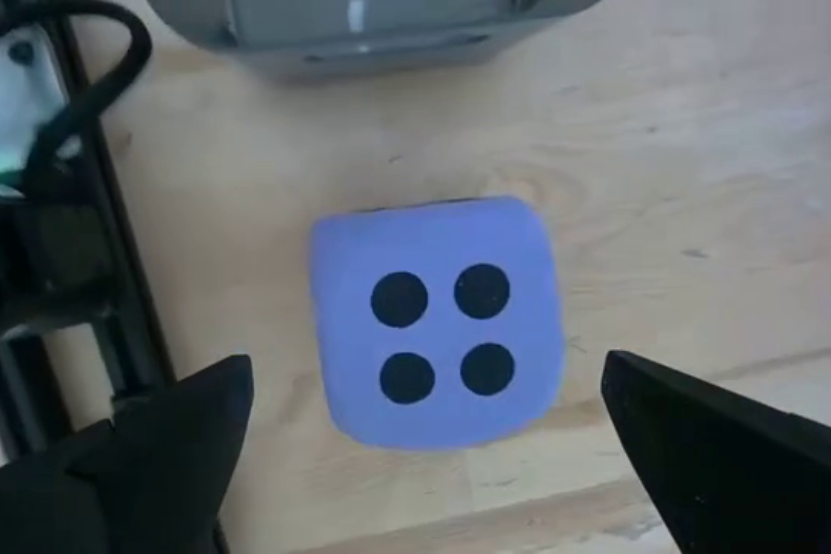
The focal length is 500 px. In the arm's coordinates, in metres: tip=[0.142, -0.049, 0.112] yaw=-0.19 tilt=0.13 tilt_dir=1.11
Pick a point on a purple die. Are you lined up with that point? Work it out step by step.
Purple die: at (434, 325)
Spot straight below the gripper: (406, 312)
Error right in the image ≈ 0.008 m
Error up in the image ≈ -0.005 m
Image right, in the arm's axes = (cos(yaw), sin(yaw)) = (cos(-0.19), sin(-0.19)) = (0.982, -0.189)
Image up, in the arm's axes = (-sin(yaw), cos(yaw)) = (0.189, 0.982)
Move = error right * image right + error up * image up = 0.008 * (0.982, -0.189) + (-0.005) * (0.189, 0.982) = (0.007, -0.006) m
Target = tip + move = (0.142, -0.049) + (0.007, -0.006) = (0.149, -0.055) m
Distance to move = sqrt(0.007^2 + (-0.006)^2) = 0.009 m
Lined up (within 0.02 m)? 0.009 < 0.02, so yes
